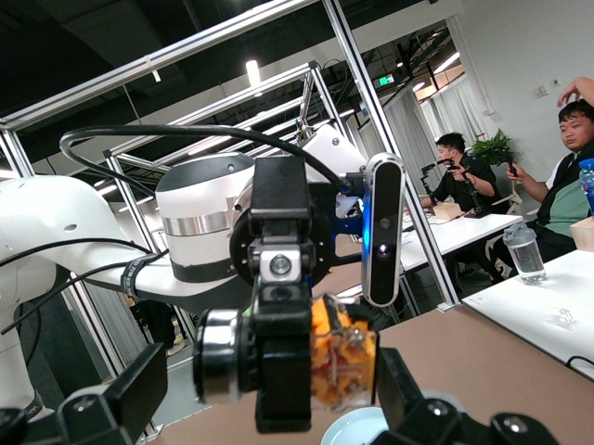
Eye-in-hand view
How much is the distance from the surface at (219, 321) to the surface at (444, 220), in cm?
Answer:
279.1 cm
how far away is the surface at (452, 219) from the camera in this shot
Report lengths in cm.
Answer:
262.8 cm
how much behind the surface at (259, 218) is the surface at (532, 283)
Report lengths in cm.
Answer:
98.3 cm
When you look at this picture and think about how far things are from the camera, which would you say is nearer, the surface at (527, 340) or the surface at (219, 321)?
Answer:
The surface at (219, 321)
